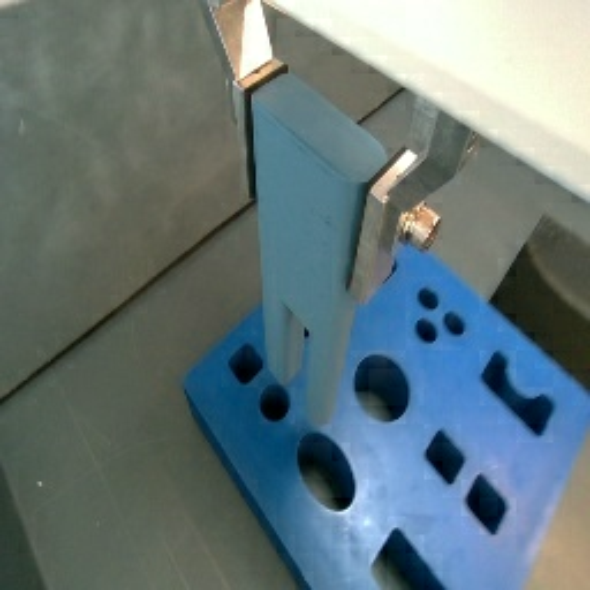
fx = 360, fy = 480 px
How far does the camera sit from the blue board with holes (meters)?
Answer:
0.262 m
